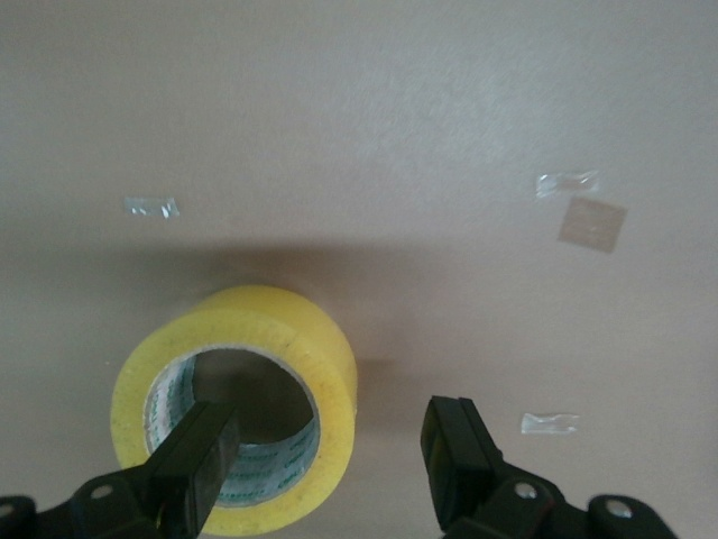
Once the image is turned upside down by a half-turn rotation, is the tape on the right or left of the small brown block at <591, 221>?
Right.
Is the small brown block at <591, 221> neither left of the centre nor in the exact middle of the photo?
Yes.
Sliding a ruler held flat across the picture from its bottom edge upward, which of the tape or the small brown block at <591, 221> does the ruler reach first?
The tape.
